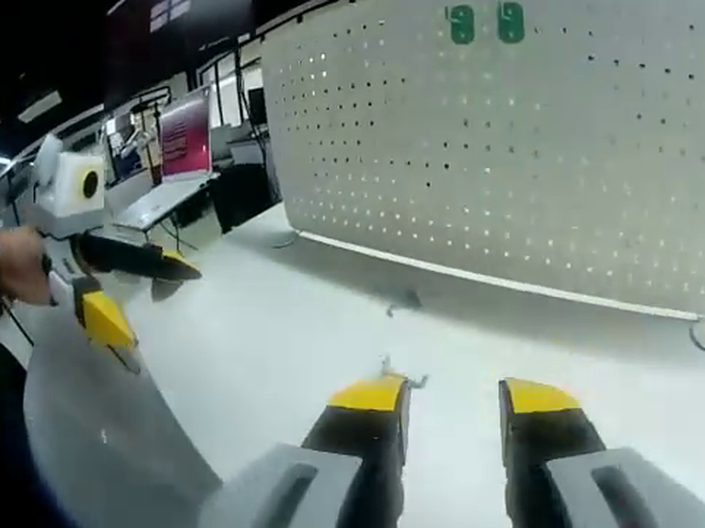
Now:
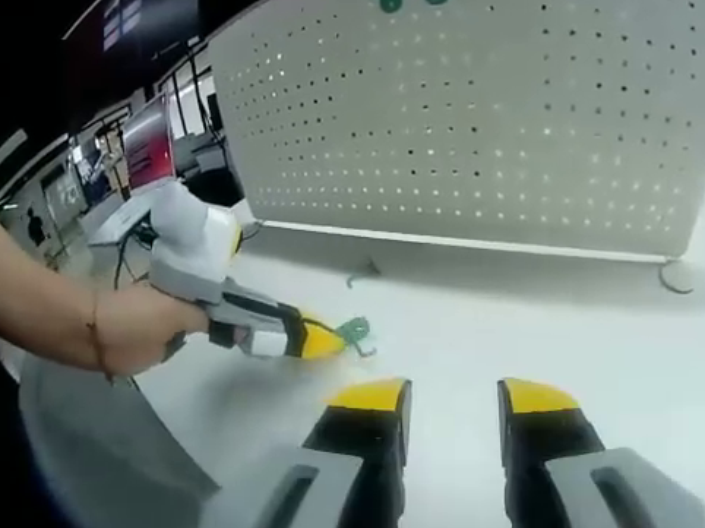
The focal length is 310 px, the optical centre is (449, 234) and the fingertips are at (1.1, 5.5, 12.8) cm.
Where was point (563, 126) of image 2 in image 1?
[612, 177]
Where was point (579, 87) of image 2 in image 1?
[632, 141]
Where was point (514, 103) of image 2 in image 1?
[567, 150]
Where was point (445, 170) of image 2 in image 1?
[487, 207]
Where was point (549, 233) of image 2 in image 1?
[581, 278]
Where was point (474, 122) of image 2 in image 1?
[525, 164]
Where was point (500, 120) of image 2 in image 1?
[552, 165]
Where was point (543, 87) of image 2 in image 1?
[597, 137]
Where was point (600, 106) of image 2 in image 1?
[649, 163]
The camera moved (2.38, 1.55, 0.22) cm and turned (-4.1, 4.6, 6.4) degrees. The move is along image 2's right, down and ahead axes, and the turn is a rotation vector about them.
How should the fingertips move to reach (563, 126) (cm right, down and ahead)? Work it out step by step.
Same point in image 1: (612, 177)
Lens distortion: too large to triangulate
Depth ~ 28.3 cm
Right of the camera ~ 11.5 cm
Down from the camera ~ -10.8 cm
Offset = (right, down, depth) - fingertips = (11.5, -10.8, 28.3) - (1.1, 5.5, 12.8) = (10.4, -16.3, 15.5) cm
Would the fingertips close on that exact spot? no
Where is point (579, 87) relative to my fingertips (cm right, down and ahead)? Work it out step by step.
Same point in image 1: (632, 141)
Lens distortion: too large to triangulate
Depth ~ 25.6 cm
Right of the camera ~ 12.6 cm
Down from the camera ~ -14.2 cm
Offset = (right, down, depth) - fingertips = (12.6, -14.2, 25.6) - (1.1, 5.5, 12.8) = (11.5, -19.7, 12.8) cm
Would the fingertips close on that exact spot? no
